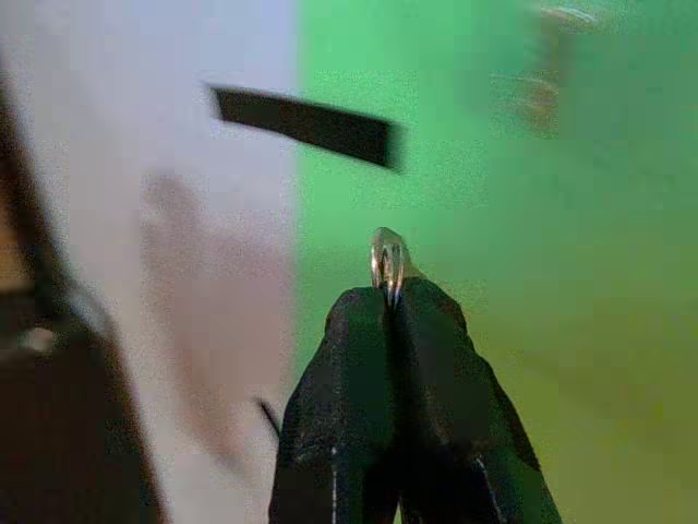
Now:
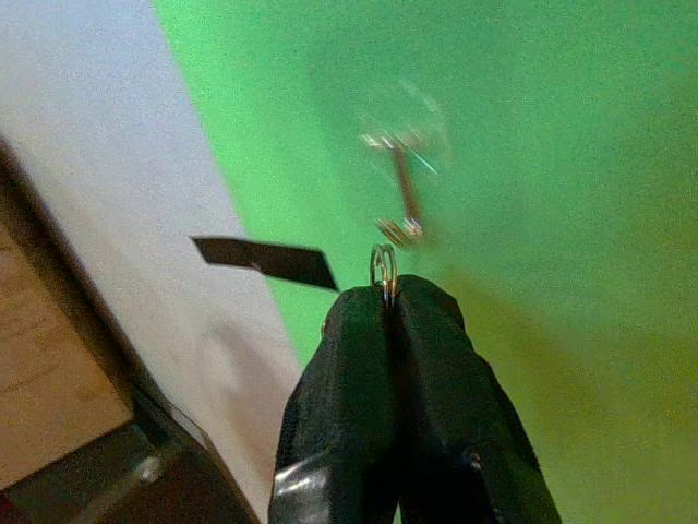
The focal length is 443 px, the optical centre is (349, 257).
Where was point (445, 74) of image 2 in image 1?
out of view
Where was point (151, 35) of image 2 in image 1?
out of view
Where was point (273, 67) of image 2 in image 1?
out of view
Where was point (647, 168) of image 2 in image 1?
out of view
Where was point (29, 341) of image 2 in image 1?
out of view
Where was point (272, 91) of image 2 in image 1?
out of view
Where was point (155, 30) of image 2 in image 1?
out of view
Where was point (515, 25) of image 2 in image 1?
out of view
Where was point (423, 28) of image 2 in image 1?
out of view
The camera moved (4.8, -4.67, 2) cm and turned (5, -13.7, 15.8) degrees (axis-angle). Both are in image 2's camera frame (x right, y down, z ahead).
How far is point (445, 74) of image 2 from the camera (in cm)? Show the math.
Same point in image 1: out of view, so can't triangulate
Depth ≈ 8.4 cm
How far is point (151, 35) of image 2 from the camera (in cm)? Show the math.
Same point in image 1: out of view, so can't triangulate
Depth ≈ 16.2 cm
